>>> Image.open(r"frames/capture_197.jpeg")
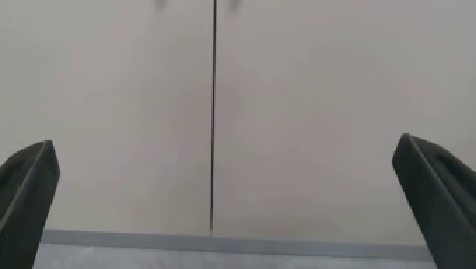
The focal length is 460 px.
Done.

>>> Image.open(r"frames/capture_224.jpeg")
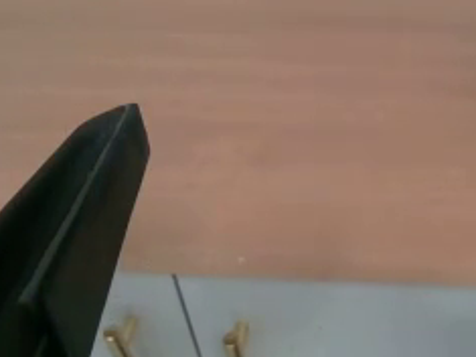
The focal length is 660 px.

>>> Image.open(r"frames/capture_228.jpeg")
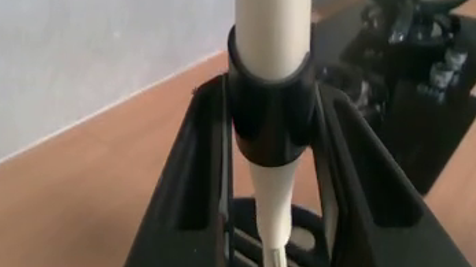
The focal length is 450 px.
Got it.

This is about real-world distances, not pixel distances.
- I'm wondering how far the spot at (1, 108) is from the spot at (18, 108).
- 2 cm
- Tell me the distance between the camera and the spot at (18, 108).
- 55 cm
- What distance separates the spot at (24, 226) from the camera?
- 48 cm
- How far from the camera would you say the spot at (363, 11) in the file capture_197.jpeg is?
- 47 cm
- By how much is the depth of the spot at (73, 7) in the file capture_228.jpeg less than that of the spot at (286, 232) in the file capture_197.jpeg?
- 16 cm
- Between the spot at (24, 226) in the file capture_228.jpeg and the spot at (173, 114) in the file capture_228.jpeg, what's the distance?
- 26 cm
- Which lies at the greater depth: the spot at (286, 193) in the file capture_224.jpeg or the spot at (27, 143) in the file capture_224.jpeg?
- The spot at (27, 143) in the file capture_224.jpeg
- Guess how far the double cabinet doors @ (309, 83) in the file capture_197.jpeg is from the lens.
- 53 cm
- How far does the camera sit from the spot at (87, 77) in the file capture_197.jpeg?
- 51 cm
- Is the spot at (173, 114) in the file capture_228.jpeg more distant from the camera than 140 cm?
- No
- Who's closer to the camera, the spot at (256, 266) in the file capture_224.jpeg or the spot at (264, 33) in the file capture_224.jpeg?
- The spot at (256, 266) in the file capture_224.jpeg
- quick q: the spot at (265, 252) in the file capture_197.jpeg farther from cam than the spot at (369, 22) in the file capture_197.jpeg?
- Yes
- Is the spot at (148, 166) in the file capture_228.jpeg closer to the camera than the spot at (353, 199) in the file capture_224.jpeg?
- No
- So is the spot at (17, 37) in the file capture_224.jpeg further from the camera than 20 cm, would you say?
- Yes
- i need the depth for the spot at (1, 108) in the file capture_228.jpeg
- 53 cm
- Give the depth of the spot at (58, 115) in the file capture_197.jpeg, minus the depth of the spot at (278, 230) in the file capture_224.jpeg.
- 18 cm
